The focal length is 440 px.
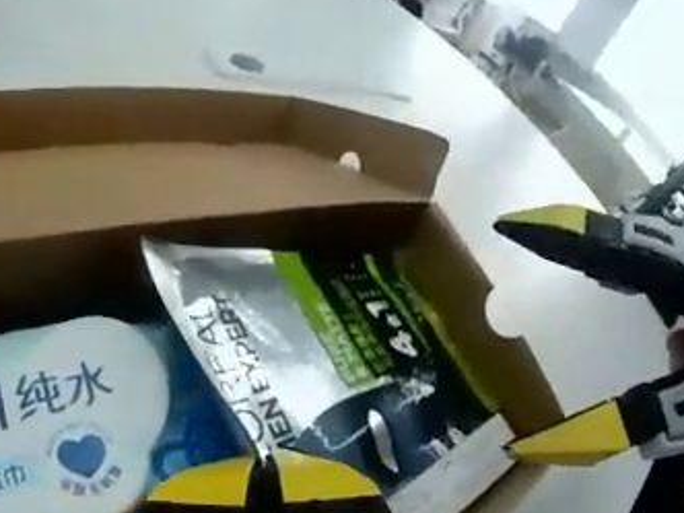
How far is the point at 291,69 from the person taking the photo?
1.567 feet

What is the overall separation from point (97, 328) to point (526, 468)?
0.20 metres

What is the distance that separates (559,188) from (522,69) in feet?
13.34

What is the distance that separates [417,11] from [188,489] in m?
3.30

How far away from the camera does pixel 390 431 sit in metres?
0.17

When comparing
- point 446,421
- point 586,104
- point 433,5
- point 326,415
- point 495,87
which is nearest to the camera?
point 326,415

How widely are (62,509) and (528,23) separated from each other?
5.24m

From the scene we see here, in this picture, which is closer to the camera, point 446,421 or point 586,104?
point 446,421

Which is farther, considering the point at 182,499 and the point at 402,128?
the point at 402,128

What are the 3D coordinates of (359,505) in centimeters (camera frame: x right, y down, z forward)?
(0.6, 5.2, 8.2)

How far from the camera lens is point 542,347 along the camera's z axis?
37.6cm

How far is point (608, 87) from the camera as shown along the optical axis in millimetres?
3767

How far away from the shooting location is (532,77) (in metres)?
3.92

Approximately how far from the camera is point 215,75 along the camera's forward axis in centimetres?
39.8

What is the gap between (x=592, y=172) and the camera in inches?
79.39

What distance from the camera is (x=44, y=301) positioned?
0.14 meters

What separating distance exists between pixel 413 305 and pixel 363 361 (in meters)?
0.06

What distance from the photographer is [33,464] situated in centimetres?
9.8

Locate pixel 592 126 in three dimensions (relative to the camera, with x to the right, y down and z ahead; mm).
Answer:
(1350, -666, 1965)

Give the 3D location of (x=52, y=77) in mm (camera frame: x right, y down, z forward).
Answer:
(-239, -159, 292)

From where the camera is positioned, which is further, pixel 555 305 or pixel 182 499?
pixel 555 305

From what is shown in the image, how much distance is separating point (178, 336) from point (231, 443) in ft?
0.14

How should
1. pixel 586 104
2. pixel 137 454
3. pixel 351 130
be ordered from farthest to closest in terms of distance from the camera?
pixel 586 104, pixel 351 130, pixel 137 454
